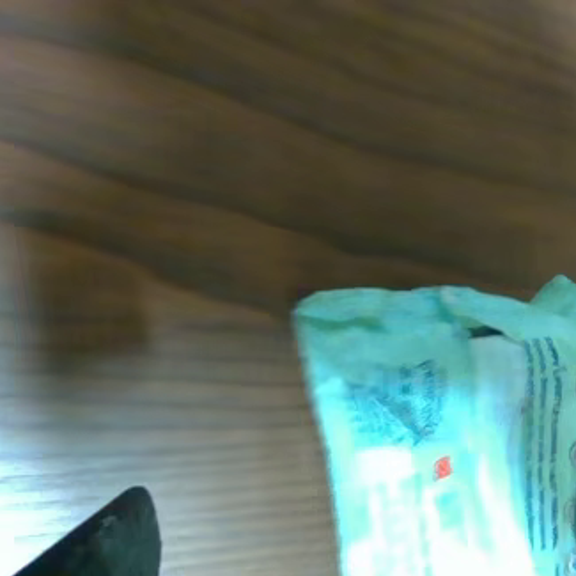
How far ahead, along the approach direction, is the pale green wipes pack from the gripper fingers (millimetres)? Digits only.
42
Measure the sideways offset of the pale green wipes pack from the jaws. I need it in millimetres.
18 to the right
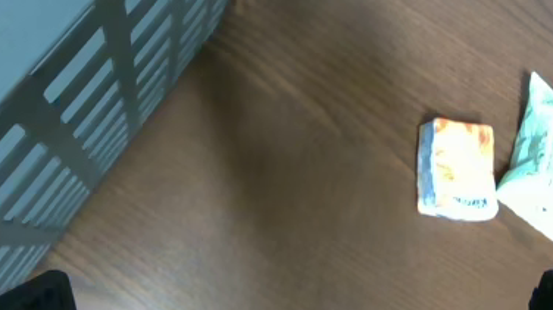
How far ahead, along the approach direction, is the pale green pouch from the gripper fingers (millimetres)? Digits only.
237
Measure the sideways offset of the pale green pouch from the jaws. I need it in millimetres.
186 to the right
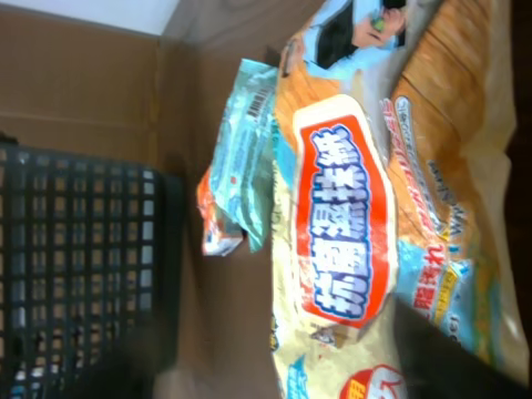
How far ahead, along the approach direction, is the packet at (395, 114) from the gripper fingers (millimetres)? Digits only.
32
Measure the sideways offset of the packet at (395, 114) from the jaws. I need it in millimetres.
38 to the right
